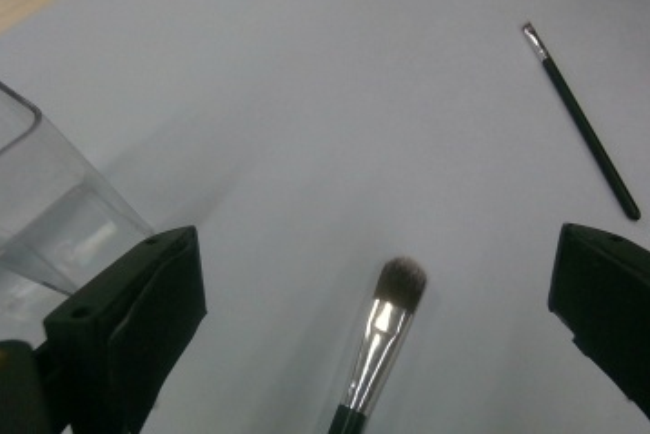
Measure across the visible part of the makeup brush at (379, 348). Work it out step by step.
Physical size ≈ 1.6 cm
Endpoints: (361, 343), (395, 354)
Size in pixels = √((395 - 361)² + (354 - 343)²) = 36 px
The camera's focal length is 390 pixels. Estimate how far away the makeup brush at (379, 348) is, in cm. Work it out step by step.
Depth = focal length · physical size / size in pixels = 390 · 1.6 / 36 = 17.3 cm
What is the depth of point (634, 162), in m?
0.22
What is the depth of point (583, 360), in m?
0.17
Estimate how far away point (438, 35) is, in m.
0.26
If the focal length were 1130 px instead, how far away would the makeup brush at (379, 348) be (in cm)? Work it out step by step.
Depth = focal length · physical size / size in pixels = 1130 · 1.6 / 36 = 50.2 cm
